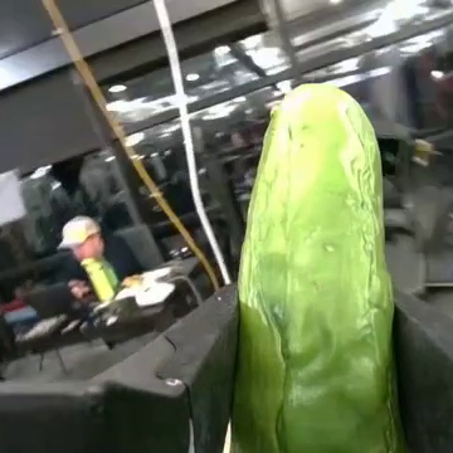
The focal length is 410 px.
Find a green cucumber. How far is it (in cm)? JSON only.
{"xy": [315, 404], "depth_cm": 7.9}
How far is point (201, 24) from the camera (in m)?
2.931
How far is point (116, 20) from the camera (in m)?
2.907
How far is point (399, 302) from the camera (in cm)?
9.4
